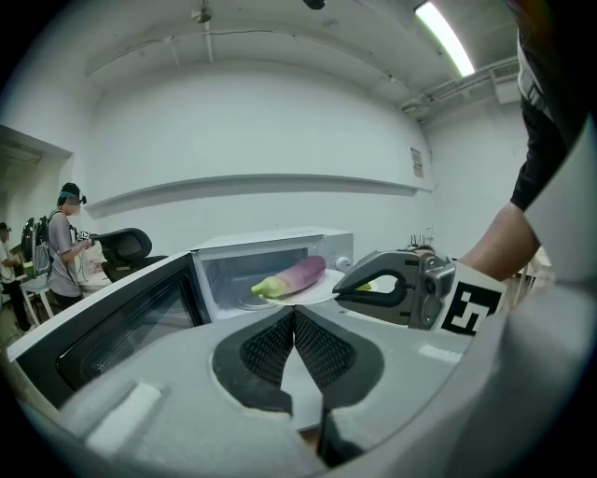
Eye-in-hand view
Q1. Which of the surface at column 253, row 322 and the surface at column 368, row 259 is at the front, depth-wise?
A1. The closer one is the surface at column 253, row 322.

Q2. ok so the surface at column 299, row 145 and the surface at column 407, row 231, which one is further away from the camera in this shot
A2. The surface at column 407, row 231 is more distant.

Q3. Give the 3D distance separating the surface at column 238, row 209 and the surface at column 368, row 259. In mm, please.
A3. It's about 1367 millimeters.

Q4. Find the distance between the surface at column 274, row 325 and the surface at column 185, row 209. In mm, please.
A4. I'd say 1558 millimeters.

Q5. how far away is the surface at column 185, row 209 from the camera in this shot
In mm, please.
A5. Approximately 1165 millimeters.

